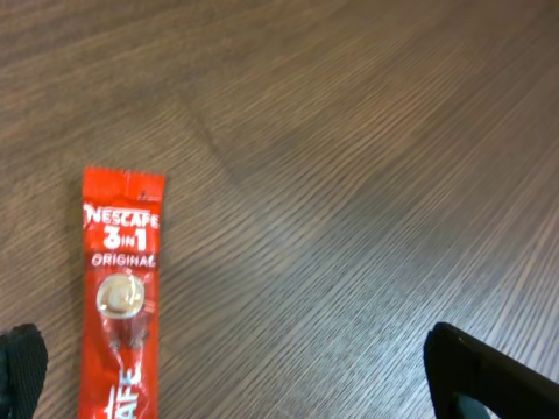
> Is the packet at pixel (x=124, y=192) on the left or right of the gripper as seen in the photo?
Easy: left.
